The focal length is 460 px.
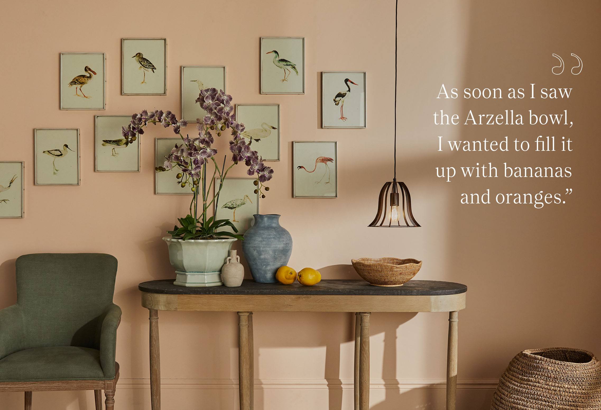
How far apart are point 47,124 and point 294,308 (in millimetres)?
1741

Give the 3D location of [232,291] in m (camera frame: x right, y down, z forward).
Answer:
(-0.33, 0.41, 2.19)

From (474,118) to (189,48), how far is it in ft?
5.46

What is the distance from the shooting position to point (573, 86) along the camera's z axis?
2607 millimetres

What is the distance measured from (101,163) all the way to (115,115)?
28 centimetres

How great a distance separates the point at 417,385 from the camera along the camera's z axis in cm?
262

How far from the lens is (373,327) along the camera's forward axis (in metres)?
2.63

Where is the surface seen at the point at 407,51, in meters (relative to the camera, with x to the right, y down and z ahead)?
(0.61, -0.87, 2.62)

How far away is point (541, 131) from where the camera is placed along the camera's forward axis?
261cm

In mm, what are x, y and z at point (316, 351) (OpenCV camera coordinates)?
(91, 834, 2627)

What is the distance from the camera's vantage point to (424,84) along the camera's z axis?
8.56 feet

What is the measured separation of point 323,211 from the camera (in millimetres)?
2617

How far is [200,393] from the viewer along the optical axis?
2.62 metres

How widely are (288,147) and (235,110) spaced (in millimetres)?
365

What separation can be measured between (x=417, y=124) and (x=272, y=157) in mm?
847

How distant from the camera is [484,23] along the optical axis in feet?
8.56

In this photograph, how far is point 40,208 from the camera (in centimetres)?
260

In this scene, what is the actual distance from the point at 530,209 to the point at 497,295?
520mm
